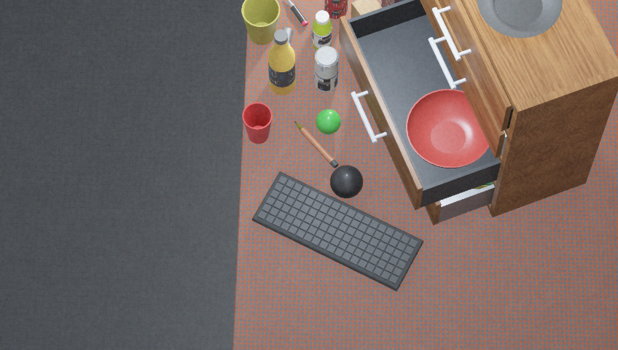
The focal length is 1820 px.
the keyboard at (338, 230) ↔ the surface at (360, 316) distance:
0.20 m.
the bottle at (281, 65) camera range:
4.02 m.
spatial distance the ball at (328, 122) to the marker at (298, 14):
0.31 m.
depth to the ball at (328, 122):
4.07 m.
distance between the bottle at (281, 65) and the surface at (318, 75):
0.11 m.
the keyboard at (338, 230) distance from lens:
4.00 m.
